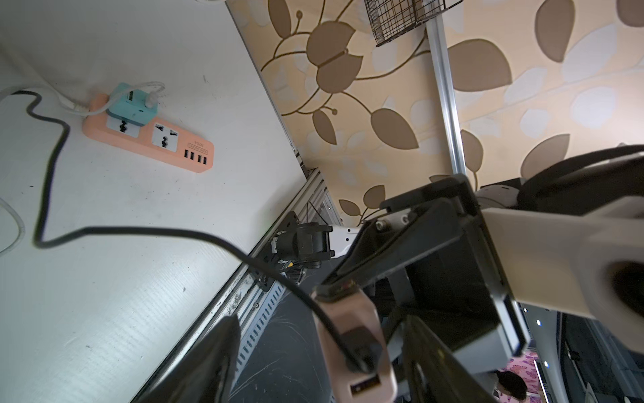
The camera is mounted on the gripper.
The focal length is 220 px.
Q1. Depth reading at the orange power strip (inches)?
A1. 12.9 inches

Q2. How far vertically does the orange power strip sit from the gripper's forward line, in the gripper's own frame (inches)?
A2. Up: 0.5 inches

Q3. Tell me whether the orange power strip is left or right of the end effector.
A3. Left

